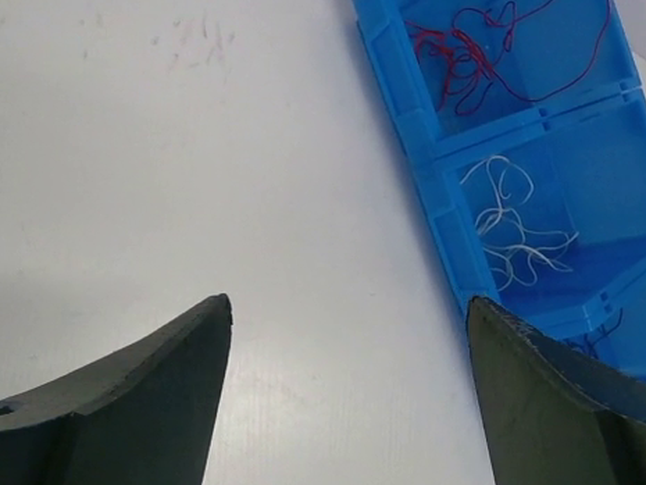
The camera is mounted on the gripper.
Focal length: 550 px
Question: Where in the image can you see the table?
Answer: 71,113

